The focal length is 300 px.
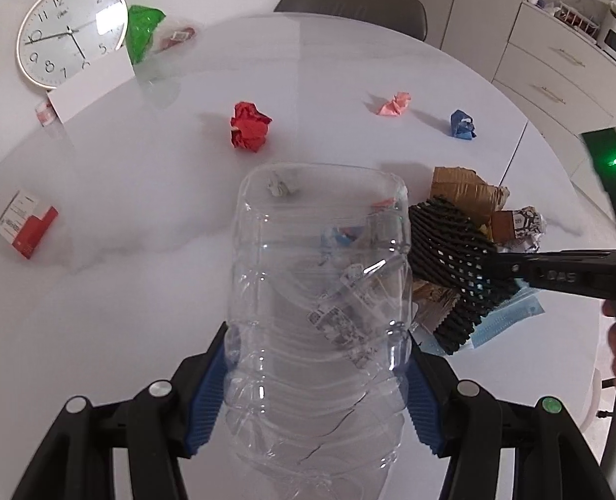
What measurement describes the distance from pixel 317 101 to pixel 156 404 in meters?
0.447

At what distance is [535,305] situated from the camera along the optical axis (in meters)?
0.224

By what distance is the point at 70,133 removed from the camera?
405mm

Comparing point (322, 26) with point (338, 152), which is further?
point (322, 26)

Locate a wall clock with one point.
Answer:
(72, 30)

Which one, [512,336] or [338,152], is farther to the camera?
[338,152]

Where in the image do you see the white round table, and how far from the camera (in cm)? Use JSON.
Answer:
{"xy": [146, 193], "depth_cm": 32.5}

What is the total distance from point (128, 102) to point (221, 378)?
55.9cm

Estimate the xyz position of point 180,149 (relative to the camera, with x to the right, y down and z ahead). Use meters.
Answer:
(-0.169, -0.134, 0.363)

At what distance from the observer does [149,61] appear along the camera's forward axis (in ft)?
1.769

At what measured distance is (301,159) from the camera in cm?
35.4

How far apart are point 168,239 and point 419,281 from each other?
243 millimetres

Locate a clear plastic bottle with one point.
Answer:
[318,312]

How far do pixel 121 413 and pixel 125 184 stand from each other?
34.7 cm

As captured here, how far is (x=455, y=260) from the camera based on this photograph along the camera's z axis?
0.220 m

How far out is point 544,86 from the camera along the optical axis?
3.929ft

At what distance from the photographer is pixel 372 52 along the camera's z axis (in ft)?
1.770

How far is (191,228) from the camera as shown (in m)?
0.299

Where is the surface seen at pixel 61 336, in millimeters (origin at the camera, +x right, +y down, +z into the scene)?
(-259, 88, 230)

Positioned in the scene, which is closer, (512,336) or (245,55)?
(512,336)
